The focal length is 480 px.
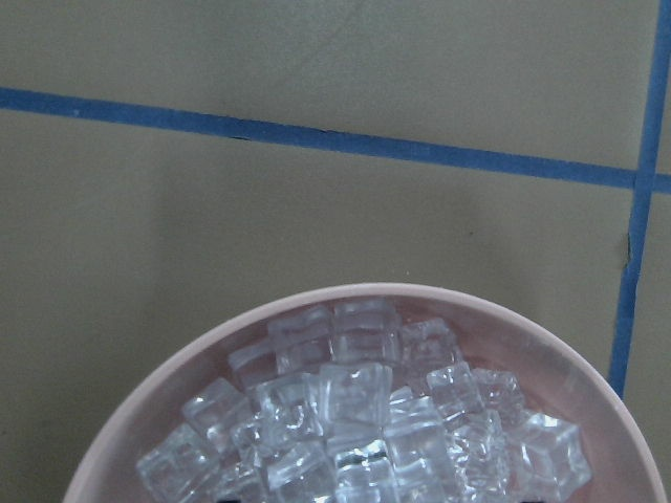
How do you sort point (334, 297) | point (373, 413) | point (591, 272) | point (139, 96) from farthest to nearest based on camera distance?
point (591, 272) → point (139, 96) → point (373, 413) → point (334, 297)

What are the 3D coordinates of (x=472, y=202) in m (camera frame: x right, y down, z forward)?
(0.070, -0.024, 0.250)

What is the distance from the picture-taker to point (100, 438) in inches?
5.65

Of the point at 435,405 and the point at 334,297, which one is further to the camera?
the point at 435,405

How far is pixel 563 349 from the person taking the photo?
15.5cm

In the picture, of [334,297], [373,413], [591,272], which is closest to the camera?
[334,297]

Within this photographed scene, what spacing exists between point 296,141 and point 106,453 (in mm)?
157

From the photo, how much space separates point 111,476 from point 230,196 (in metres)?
0.131

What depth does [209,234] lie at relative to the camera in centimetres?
24.0

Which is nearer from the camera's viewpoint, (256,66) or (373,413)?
(373,413)

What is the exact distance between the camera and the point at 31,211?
0.766 feet

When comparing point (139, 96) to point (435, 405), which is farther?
point (139, 96)

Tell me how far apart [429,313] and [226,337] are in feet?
0.262

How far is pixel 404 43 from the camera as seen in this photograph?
9.59 inches

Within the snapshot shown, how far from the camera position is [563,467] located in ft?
0.633

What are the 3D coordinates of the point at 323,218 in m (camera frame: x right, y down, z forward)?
(-0.007, -0.016, 0.244)

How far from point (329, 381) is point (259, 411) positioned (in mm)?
31

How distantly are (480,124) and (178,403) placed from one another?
0.194 meters

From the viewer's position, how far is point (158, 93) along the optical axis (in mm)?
236

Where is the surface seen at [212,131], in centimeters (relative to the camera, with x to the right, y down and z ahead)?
(-6.1, -5.8, 23.8)

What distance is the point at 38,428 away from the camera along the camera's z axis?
238 millimetres

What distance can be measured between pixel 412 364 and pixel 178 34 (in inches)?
7.47

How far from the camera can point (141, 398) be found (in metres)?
0.144
